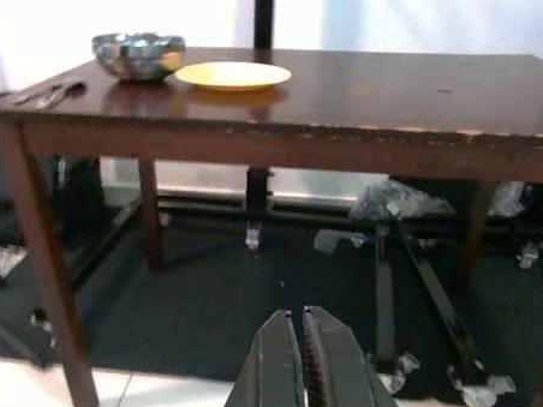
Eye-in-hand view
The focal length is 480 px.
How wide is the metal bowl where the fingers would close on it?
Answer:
75 millimetres.
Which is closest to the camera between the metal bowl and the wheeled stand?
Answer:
The metal bowl.
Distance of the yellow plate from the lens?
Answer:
853 millimetres.
